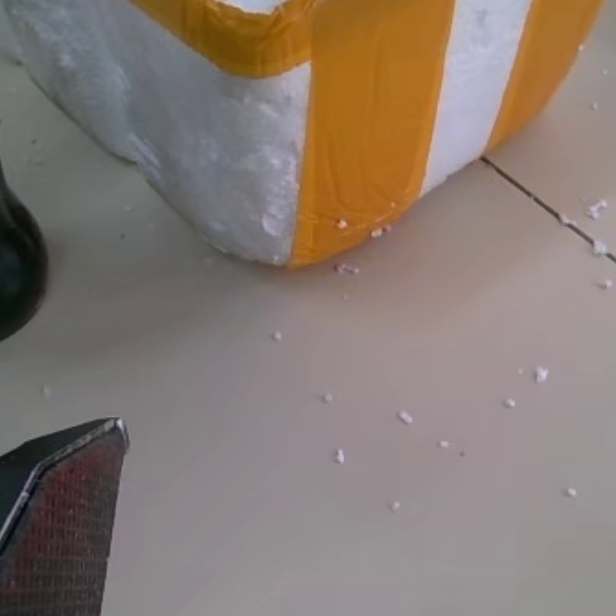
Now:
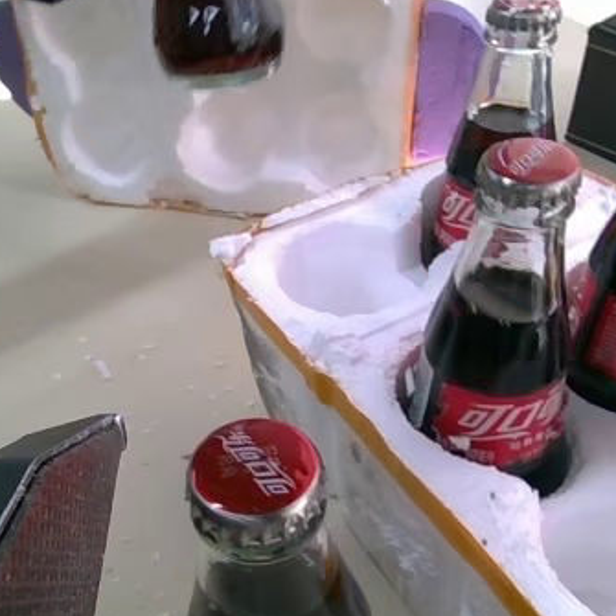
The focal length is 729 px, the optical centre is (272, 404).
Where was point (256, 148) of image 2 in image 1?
out of view
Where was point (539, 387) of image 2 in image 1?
out of view
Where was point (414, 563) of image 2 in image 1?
[67, 43]
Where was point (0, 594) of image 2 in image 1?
on the gripper
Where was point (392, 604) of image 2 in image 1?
[76, 136]
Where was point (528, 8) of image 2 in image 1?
out of view
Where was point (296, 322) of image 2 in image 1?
out of view
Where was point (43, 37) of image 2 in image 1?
out of view
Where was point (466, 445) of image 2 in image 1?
out of view
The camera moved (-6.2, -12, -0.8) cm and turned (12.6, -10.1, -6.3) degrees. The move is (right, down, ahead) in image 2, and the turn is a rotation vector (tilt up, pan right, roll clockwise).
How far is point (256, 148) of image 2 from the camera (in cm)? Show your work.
Match in image 1: out of view, so can't triangulate
Depth ≈ 46.7 cm
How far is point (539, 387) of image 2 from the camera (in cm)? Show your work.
Match in image 1: out of view, so can't triangulate
Depth ≈ 22.4 cm
